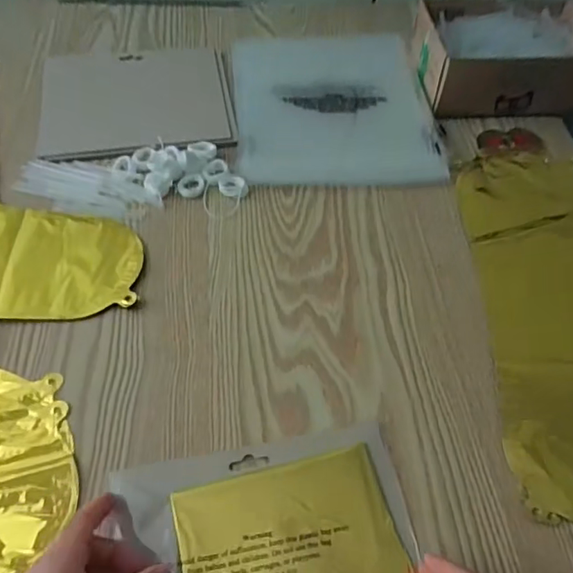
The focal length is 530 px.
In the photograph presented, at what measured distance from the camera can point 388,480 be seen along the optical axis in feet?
1.186

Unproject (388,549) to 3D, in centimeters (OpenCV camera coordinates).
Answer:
(6.6, 16.9, 33.3)

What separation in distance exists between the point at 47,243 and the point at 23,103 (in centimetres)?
21.7

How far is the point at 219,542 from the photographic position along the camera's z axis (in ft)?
1.082

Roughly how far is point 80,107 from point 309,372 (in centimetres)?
42.0

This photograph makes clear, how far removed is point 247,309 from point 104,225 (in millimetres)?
163

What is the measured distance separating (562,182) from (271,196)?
0.295 m

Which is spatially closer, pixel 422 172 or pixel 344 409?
pixel 344 409

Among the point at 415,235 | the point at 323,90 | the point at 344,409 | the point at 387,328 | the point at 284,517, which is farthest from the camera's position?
the point at 323,90

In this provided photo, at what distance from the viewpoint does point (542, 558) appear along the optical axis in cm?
33.6

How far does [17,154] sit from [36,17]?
256 mm

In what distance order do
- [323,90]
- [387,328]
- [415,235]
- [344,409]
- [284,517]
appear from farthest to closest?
1. [323,90]
2. [415,235]
3. [387,328]
4. [344,409]
5. [284,517]

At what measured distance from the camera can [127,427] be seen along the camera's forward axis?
383 millimetres

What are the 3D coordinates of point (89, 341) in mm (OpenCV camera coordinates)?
(-157, 44, 423)

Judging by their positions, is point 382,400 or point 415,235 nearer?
point 382,400

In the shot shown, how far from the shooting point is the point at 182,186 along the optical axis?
1.711 ft

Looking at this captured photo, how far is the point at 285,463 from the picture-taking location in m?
0.366

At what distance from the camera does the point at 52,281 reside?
451 millimetres

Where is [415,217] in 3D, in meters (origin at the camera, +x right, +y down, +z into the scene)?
(0.126, -0.067, 0.513)

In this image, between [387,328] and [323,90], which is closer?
[387,328]

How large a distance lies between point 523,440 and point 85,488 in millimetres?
313

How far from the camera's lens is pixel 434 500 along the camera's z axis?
1.170 feet

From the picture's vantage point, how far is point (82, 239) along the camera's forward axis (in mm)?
481
